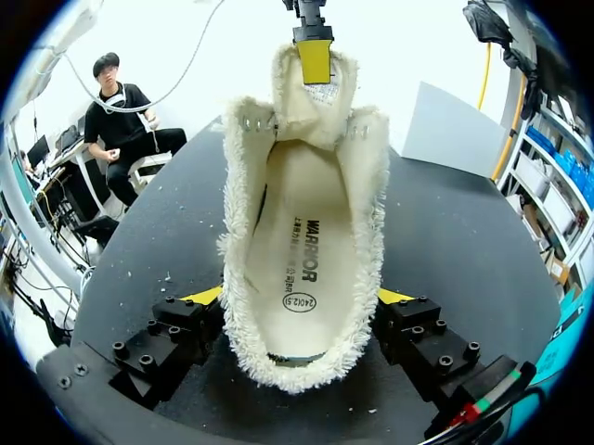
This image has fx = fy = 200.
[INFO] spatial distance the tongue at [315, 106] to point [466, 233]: 21 cm
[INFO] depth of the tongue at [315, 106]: 11 cm
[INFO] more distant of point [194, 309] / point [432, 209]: Point [432, 209]
